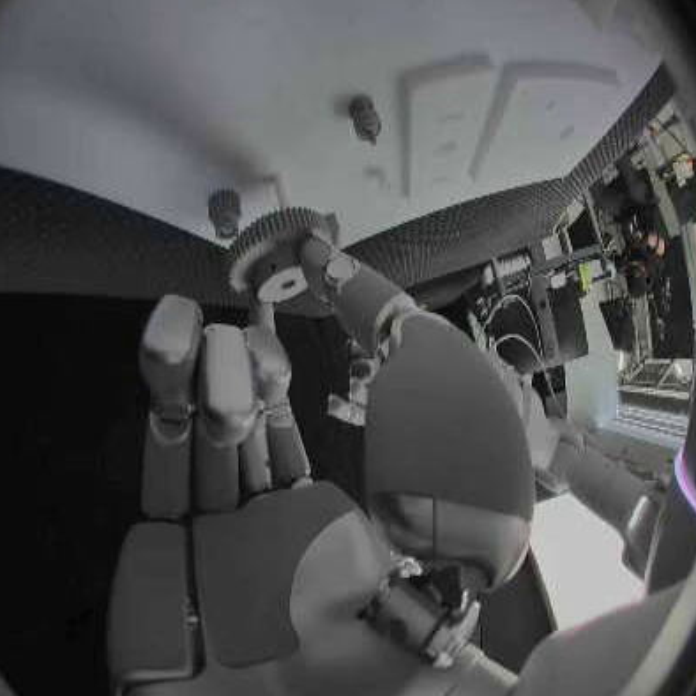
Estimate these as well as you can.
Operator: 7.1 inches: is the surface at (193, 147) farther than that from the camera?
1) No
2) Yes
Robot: 1) No
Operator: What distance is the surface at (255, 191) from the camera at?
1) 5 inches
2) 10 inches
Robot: 1) 5 inches
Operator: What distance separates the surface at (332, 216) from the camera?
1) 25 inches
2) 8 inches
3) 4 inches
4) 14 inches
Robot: 2) 8 inches
